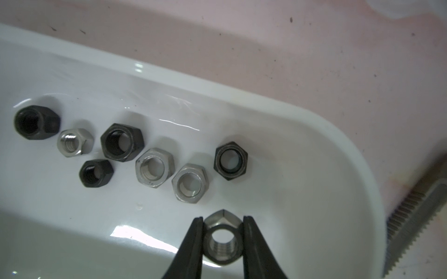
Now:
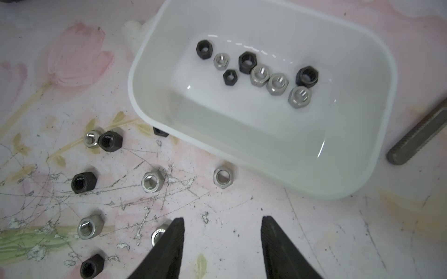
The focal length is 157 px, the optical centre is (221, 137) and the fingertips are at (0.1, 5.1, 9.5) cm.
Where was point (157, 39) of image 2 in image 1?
out of view
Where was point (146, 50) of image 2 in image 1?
out of view
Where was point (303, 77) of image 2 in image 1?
[225, 159]
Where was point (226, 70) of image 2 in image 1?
[86, 162]
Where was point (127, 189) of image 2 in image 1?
out of view
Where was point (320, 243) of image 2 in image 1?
out of view
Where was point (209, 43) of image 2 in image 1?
[42, 111]
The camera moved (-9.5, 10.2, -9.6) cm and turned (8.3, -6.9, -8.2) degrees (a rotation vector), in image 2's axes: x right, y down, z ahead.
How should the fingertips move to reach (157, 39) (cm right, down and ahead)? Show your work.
Match in image 1: out of view, so can't triangulate
Estimated depth ≈ 18.6 cm
Right of the camera ≈ -7.5 cm
Down from the camera ≈ -10.8 cm
From the fingertips = (right, down, depth) - fingertips = (-7.5, -10.8, 18.6) - (0.1, 5.1, 9.5) = (-7.6, -15.9, 9.1) cm
Between the fingers? no
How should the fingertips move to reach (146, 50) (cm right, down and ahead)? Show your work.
Match in image 1: out of view, so can't triangulate
Estimated depth ≈ 17.5 cm
Right of the camera ≈ -8.4 cm
Down from the camera ≈ -9.1 cm
From the fingertips = (right, down, depth) - fingertips = (-8.4, -9.1, 17.5) - (0.1, 5.1, 9.5) = (-8.5, -14.2, 8.0) cm
Between the fingers? no
